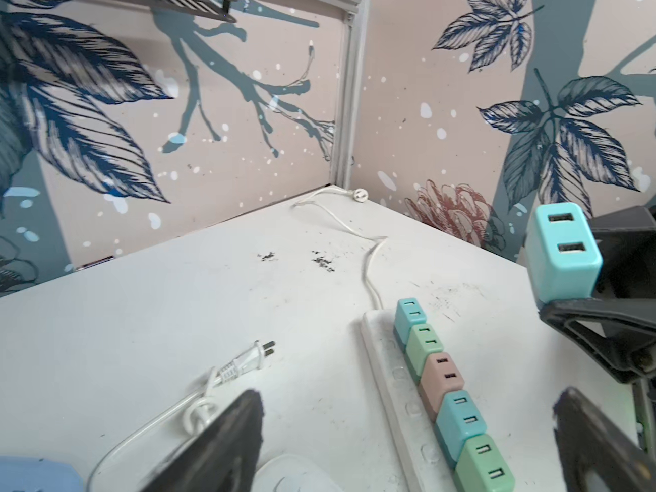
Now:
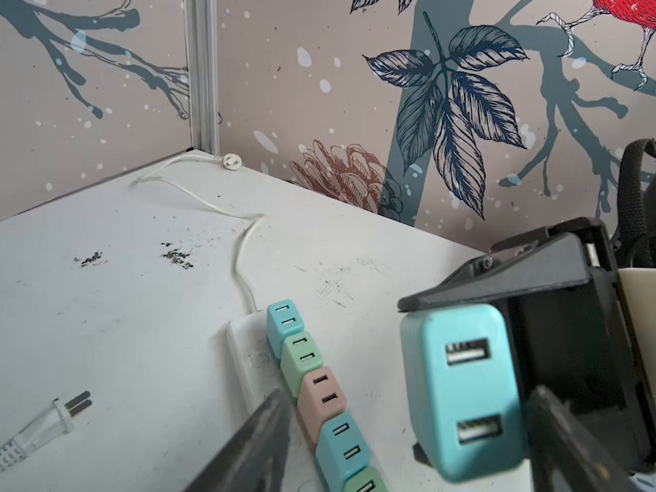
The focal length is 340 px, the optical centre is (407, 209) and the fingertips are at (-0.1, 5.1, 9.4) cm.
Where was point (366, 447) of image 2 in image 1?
[482, 419]
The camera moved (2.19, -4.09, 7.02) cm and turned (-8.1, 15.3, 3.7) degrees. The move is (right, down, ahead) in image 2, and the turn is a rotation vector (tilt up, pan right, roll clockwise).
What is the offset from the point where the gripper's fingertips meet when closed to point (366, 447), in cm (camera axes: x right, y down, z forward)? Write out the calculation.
In image 1: (482, 419)
Lens distortion: small
With the camera's turn undone = (482, 419) rotated by (8.1, -15.3, -3.7) degrees = (399, 351)
Shift in y = 351 - 447 = -96 px
Pixels from centre = 351 - 209 = 142 px
Depth = (focal length * move down - pixels from centre * move ahead) / shift = (340 * (-4.09) - 142 * 7.02) / (-96) = (-1390.6 - 996.84) / (-96) = -2387.44 / (-96) = 24.9 cm
Right of the camera: about -3.0 cm
Down from the camera: about 16.3 cm
From the fingertips = (right, down, depth) - fingertips = (-3.0, 16.3, 24.9) - (-0.1, 5.1, 9.4) = (-2.9, 11.2, 15.5) cm
Between the fingers? no
